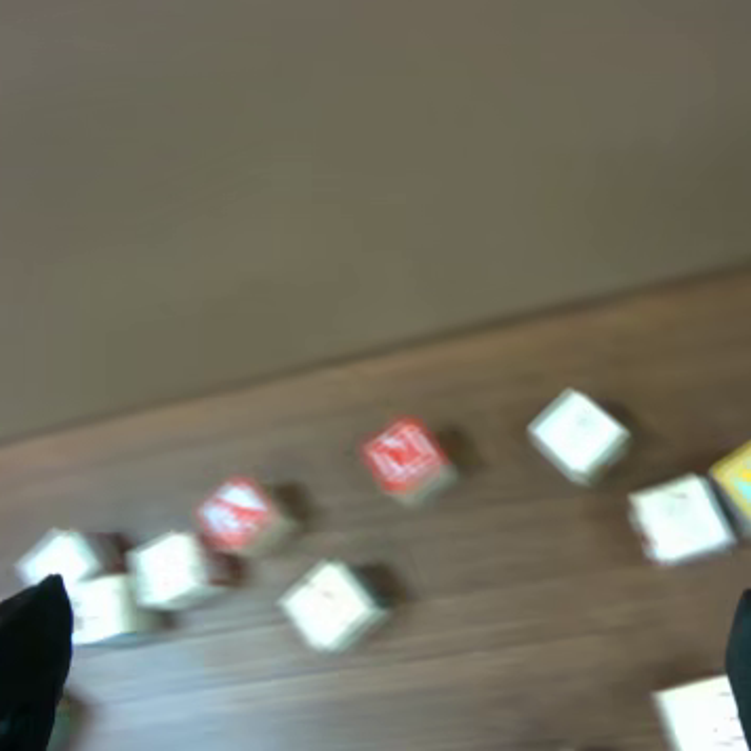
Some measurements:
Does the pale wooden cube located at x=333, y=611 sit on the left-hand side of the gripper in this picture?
yes

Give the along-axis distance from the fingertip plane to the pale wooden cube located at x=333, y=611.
The forward offset of the pale wooden cube located at x=333, y=611 from the gripper's fingertips along the tool axis is 0.171 metres.

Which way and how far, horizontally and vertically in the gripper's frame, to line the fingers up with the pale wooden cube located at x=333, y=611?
To center the pale wooden cube located at x=333, y=611 on the tool axis, the gripper moves 0.032 metres left and 0.163 metres down.

